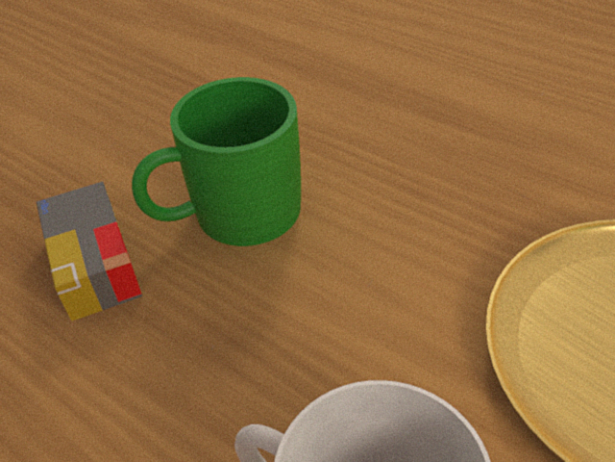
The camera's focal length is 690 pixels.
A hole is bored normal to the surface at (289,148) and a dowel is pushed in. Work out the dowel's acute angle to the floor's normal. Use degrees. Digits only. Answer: 90
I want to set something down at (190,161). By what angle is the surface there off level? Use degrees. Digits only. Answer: 89
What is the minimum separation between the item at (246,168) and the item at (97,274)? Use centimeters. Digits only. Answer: 1.7
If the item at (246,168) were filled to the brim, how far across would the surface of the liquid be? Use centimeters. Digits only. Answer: 7.3
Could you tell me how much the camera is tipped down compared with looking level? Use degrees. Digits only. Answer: 45
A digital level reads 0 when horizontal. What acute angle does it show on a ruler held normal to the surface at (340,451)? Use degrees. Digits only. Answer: 7
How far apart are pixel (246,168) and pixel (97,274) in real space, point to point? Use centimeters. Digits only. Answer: 11.3
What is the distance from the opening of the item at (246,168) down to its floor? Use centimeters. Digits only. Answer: 8.1
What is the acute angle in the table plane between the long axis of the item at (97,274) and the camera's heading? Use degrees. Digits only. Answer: 20
